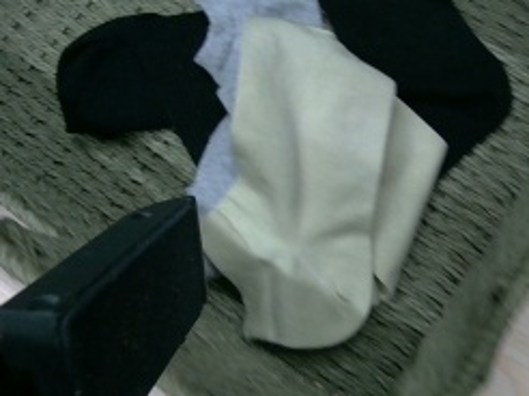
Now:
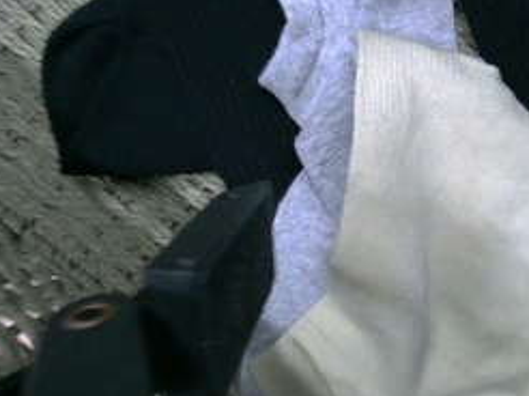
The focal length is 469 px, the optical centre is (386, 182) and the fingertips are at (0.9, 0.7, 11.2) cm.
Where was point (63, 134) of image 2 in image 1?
[68, 110]
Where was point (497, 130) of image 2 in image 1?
[331, 61]
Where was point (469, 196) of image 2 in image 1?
[317, 102]
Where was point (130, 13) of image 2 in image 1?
[114, 34]
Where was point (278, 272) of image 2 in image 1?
[208, 171]
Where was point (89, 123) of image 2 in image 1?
[86, 102]
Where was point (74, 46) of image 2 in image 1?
[78, 58]
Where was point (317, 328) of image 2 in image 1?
[233, 201]
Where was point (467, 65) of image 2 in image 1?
[311, 29]
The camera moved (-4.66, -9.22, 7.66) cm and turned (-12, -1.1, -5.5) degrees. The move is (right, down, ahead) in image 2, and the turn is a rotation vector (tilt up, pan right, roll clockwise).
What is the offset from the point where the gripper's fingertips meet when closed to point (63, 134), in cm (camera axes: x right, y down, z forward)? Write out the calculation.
Same point in image 1: (68, 110)
Lens distortion: small
Without the rotation = (68, 110) rotated by (12, 1.1, 5.5) degrees = (75, -26)
Shift in y = -26 - 134 = -160 px
Pixels from centre = -26 - 182 = -208 px
Depth = (focal length × move down - pixels from centre × move ahead) / shift = (469 × (-9.22) - (-208) × 7.66) / (-160) = (-4324.18 - (-1593.28)) / (-160) = -2730.9 / (-160) = 17.1 cm
Right of the camera = (x - centre x) × depth / focal length = (63 - 386) × 17.1 / 469 = -11.8 cm
Down from the camera = (y - centre y) × depth / focal length = (134 - 182) × 17.1 / 469 = -1.8 cm
Offset = (right, down, depth) - fingertips = (-11.8, -1.8, 17.1) - (0.9, 0.7, 11.2) = (-12.7, -2.5, 5.9) cm
Would closing now pinch that exact spot? no
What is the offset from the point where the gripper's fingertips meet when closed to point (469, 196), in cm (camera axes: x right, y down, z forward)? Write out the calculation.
Same point in image 1: (317, 102)
Lens distortion: small
Without the rotation = (317, 102) rotated by (12, 1.1, 5.5) degrees = (336, -10)
Shift in y = -10 - 196 = -206 px
Pixels from centre = -10 - 182 = -192 px
Depth = (focal length × move down - pixels from centre × move ahead) / shift = (469 × (-9.22) - (-192) × 7.66) / (-206) = (-4324.18 - (-1470.72)) / (-206) = -2853.46 / (-206) = 13.9 cm
Right of the camera = (x - centre x) × depth / focal length = (469 - 386) × 13.9 / 469 = 2.5 cm
Down from the camera = (y - centre y) × depth / focal length = (196 - 182) × 13.9 / 469 = 0.4 cm
Offset = (right, down, depth) - fingertips = (2.5, 0.4, 13.9) - (0.9, 0.7, 11.2) = (1.6, -0.3, 2.7) cm
Would closing now pinch that exact spot? no
